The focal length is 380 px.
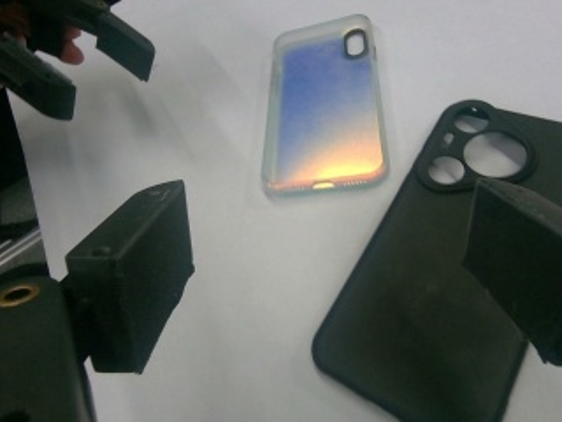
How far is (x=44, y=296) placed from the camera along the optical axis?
6.8cm

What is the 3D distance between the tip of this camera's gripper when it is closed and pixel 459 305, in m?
0.08

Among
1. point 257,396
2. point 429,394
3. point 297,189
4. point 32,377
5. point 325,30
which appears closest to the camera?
point 32,377

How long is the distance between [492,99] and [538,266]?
0.580 ft

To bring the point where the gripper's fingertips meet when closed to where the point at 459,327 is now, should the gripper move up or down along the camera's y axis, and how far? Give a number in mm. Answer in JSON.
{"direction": "down", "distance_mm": 41}

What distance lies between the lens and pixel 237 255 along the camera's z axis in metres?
0.21

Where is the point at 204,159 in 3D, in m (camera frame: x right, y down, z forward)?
(-0.051, -0.035, 0.261)

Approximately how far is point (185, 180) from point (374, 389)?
0.565ft

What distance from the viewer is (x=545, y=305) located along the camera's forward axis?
72 millimetres

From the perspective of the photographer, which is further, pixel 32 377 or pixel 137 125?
pixel 137 125

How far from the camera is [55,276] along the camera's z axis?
9.83 inches

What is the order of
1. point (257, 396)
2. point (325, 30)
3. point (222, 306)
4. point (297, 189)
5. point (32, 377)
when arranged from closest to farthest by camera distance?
point (32, 377)
point (257, 396)
point (222, 306)
point (297, 189)
point (325, 30)

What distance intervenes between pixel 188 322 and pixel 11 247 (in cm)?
131.3

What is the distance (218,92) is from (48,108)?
12.9cm

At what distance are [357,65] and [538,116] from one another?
12.1 centimetres

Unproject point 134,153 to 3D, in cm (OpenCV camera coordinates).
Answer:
(-10.7, -4.2, 28.6)

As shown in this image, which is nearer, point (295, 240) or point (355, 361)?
point (355, 361)

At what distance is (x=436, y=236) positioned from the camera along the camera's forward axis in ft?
0.57

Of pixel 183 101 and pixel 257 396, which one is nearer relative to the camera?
pixel 257 396

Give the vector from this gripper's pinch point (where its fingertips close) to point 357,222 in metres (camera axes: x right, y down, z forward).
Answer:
(0.026, 0.000, 0.089)

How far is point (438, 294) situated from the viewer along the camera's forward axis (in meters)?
0.16

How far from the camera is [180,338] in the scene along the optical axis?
7.81 inches

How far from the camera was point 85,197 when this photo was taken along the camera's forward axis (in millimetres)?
278

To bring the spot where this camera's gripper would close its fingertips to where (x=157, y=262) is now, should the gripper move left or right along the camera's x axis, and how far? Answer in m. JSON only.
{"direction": "left", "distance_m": 0.041}

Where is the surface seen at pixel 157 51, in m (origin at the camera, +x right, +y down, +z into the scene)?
(-0.113, -0.145, 0.354)

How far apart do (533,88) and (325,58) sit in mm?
137

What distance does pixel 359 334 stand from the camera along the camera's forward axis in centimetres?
16.2
